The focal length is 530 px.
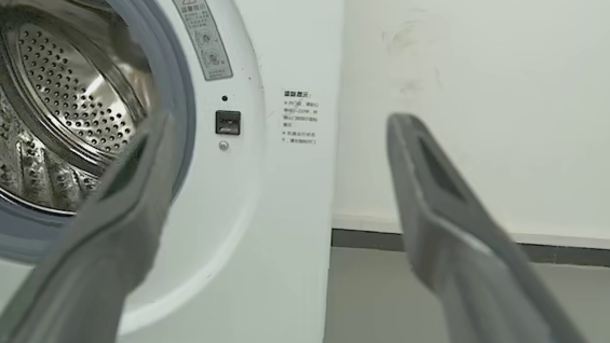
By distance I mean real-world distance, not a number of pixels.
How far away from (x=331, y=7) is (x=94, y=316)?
0.369m

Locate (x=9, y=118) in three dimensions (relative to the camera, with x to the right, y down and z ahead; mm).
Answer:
(-476, -84, 821)

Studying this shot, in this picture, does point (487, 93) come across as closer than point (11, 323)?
No

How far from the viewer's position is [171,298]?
544 mm

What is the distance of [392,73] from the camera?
103.8 cm

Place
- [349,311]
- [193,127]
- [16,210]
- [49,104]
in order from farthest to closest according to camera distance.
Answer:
[349,311] > [49,104] > [16,210] > [193,127]

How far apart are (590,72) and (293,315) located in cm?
79.9

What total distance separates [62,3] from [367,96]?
0.586 m

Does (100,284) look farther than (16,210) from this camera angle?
No

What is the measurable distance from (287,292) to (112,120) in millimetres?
518

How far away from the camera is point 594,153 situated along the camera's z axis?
108.3 cm

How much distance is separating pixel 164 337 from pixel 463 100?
735mm

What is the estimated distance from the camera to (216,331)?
548 millimetres

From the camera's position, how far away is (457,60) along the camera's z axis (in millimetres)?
1019

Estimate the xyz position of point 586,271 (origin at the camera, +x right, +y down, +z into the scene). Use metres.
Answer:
(0.579, 0.202, 1.166)

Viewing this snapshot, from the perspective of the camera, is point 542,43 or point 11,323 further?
point 542,43

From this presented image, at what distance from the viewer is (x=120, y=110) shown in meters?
0.877

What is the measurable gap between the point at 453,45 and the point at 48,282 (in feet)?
3.341

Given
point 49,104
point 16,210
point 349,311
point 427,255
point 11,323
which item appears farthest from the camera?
point 349,311

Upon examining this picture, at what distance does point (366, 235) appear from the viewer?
3.875ft

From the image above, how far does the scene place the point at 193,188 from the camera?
50.3 centimetres

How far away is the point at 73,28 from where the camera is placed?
82.7cm

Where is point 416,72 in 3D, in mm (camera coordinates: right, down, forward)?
(213, -193, 1034)
